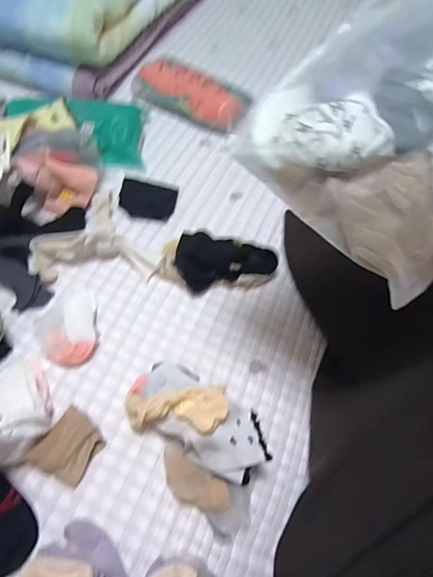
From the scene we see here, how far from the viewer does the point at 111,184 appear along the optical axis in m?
0.693

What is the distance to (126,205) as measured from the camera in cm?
68.5

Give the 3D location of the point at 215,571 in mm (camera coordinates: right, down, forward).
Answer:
(-1, 328, 441)

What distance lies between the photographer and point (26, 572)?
397mm

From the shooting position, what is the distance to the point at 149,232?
66.0 centimetres

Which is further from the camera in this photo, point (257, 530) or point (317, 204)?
point (257, 530)

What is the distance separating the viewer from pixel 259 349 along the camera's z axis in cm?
56.1

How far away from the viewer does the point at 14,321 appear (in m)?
0.558

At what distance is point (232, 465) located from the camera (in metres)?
0.441

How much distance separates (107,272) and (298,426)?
367mm

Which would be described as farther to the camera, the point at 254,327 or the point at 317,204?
the point at 254,327

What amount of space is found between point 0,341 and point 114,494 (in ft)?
0.821

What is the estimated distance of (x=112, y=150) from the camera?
2.404ft

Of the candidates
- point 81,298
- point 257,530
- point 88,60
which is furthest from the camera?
point 88,60

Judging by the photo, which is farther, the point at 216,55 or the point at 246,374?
the point at 216,55

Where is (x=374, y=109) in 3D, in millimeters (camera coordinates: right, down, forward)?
(125, -141, 302)

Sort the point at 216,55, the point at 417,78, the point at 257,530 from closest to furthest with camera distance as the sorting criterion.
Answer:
the point at 417,78 < the point at 257,530 < the point at 216,55

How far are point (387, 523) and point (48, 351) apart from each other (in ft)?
1.503

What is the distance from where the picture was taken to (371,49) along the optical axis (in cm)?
31.7

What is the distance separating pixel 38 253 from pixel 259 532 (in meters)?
0.495

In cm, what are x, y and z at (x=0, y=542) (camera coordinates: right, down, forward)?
(-23.6, 27.8, 41.7)

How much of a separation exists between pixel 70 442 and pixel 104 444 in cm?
4.4

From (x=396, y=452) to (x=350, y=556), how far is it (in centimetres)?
11.5
